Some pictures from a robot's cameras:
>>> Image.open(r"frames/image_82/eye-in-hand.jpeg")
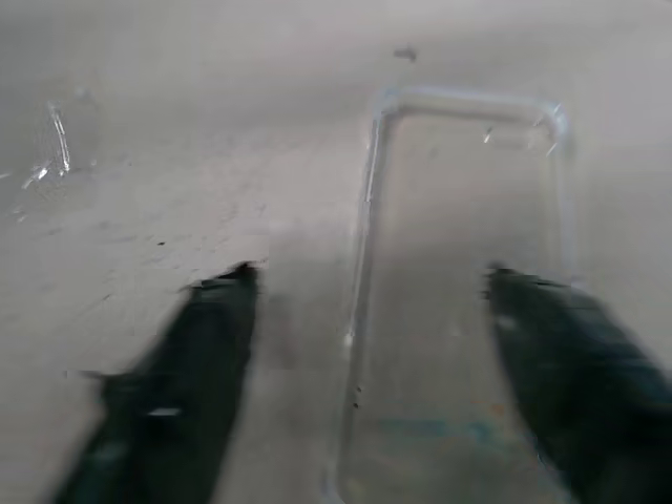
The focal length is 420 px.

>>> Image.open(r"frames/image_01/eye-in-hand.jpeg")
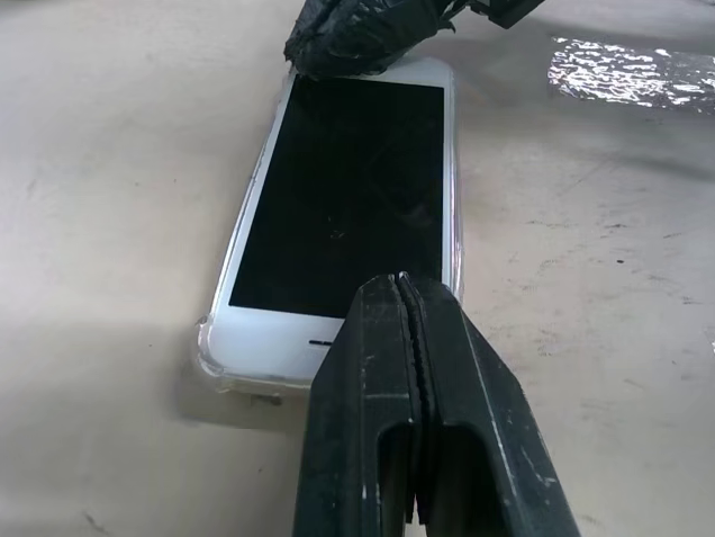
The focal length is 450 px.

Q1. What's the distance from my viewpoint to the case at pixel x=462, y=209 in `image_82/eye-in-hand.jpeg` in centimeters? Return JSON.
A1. {"result_cm": 12.8}

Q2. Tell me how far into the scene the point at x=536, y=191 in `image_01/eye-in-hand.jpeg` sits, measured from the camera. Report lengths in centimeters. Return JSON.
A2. {"result_cm": 14.1}

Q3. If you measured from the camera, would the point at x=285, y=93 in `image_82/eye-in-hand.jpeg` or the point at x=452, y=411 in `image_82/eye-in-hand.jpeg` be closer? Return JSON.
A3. {"result": "point at x=452, y=411 in `image_82/eye-in-hand.jpeg`"}

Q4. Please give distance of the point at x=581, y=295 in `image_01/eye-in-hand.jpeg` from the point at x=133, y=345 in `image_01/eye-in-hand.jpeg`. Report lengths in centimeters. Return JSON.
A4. {"result_cm": 11.6}

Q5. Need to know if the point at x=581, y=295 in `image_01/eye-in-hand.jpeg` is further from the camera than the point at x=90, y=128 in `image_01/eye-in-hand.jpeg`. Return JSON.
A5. {"result": false}

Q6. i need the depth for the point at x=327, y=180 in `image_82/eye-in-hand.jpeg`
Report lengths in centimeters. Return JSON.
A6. {"result_cm": 13.2}

